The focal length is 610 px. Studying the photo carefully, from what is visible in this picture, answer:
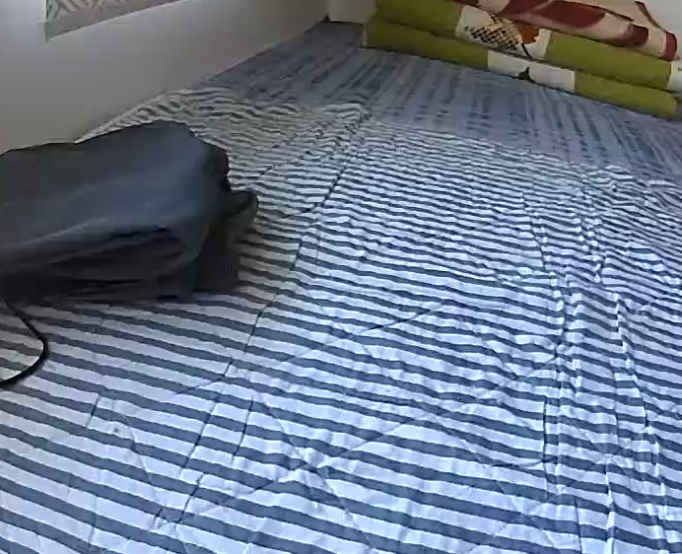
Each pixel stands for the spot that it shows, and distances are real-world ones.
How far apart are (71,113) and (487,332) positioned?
764 millimetres

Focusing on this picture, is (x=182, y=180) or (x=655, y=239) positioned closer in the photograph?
(x=182, y=180)

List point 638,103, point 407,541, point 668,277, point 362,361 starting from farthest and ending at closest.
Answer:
point 638,103
point 668,277
point 362,361
point 407,541

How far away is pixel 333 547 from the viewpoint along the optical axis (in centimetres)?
38.4

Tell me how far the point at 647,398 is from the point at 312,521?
0.361 m

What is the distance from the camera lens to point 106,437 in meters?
0.454

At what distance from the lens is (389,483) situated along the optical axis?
435 millimetres

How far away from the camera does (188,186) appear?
60.1 centimetres

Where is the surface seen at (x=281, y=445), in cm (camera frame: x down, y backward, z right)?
(12.9, -46.0, -4.6)

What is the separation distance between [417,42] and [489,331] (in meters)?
1.506

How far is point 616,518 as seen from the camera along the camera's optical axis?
1.368ft

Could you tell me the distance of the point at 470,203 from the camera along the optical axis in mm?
887

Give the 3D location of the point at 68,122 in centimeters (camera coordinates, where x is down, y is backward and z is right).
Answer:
(-27.9, -94.2, -44.8)

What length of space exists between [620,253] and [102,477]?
723 mm

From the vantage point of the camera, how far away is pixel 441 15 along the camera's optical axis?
71.40 inches

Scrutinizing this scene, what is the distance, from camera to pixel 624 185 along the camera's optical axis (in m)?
1.060

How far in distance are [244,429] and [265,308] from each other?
169 millimetres

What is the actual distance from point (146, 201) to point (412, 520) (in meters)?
0.383

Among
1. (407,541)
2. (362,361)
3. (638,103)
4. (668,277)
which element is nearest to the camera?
(407,541)

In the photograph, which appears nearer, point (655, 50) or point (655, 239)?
point (655, 239)

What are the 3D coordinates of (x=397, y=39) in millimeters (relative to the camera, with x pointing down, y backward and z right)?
(-781, -1893, 183)

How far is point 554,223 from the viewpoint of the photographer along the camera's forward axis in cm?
86.7

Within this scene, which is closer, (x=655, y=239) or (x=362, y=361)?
(x=362, y=361)
